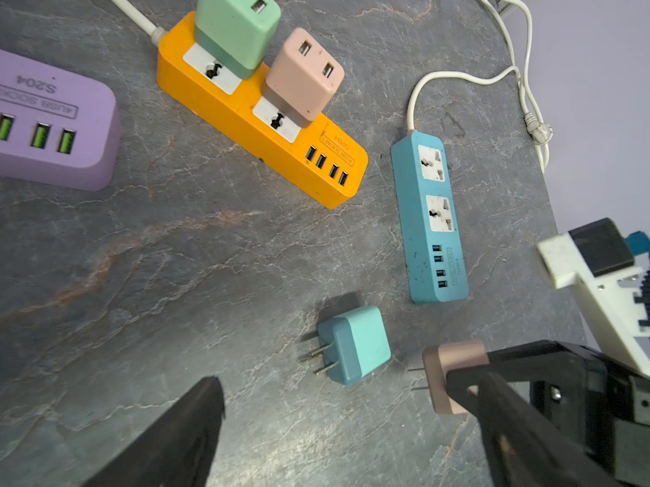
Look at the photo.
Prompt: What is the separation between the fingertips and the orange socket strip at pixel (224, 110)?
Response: 18.2 centimeters

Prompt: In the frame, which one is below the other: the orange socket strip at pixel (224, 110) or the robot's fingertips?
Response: The robot's fingertips

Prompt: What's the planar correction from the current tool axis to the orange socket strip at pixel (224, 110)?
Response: Left 7.9 centimeters; up 6.5 centimeters

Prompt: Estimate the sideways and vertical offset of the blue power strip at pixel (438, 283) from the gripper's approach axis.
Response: Right 8.9 centimeters; down 7.5 centimeters

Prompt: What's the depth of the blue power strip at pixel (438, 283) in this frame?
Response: 26.8 centimeters

